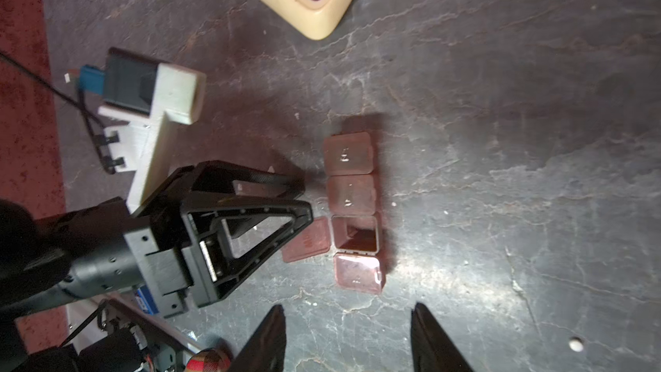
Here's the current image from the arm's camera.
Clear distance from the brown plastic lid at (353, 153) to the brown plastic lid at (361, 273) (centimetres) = 5.8
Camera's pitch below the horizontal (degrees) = 58
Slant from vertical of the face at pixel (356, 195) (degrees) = 89
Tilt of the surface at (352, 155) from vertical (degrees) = 89
